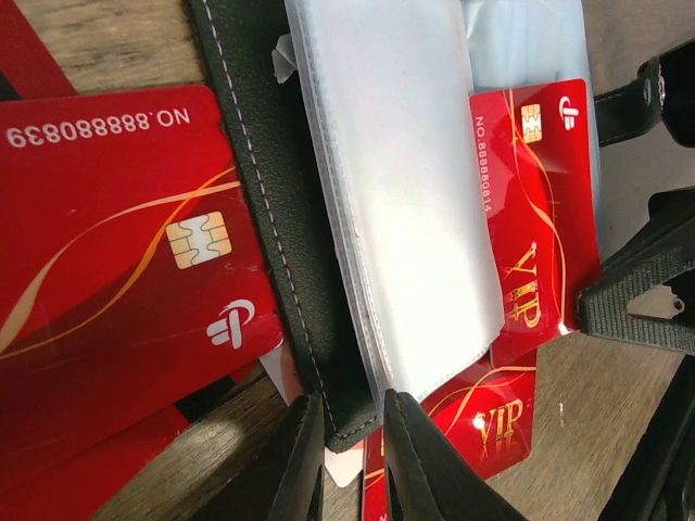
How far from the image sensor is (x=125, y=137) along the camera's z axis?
0.07 m

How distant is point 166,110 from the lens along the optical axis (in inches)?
2.93

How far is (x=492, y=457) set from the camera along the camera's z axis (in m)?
0.15

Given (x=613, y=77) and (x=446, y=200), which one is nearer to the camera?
(x=446, y=200)

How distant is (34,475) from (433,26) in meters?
0.12

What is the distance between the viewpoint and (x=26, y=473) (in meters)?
0.07

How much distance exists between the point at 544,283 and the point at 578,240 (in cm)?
2.2

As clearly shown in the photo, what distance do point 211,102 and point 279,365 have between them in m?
0.06

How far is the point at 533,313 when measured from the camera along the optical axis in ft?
0.47

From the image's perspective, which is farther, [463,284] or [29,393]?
[463,284]

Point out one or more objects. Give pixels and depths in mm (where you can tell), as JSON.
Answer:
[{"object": "red credit card", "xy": [539, 229], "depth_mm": 140}, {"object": "clear sleeves", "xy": [401, 183]}]

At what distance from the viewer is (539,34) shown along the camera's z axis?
5.36 inches

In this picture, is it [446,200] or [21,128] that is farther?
[446,200]

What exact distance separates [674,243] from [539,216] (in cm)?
5.1

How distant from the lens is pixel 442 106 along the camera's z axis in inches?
4.11

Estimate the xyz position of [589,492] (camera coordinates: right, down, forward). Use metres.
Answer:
(0.117, 0.112, 0.207)

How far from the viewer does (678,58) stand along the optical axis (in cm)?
16.4

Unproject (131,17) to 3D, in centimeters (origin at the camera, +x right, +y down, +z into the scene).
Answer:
(-3.7, -4.2, 7.1)
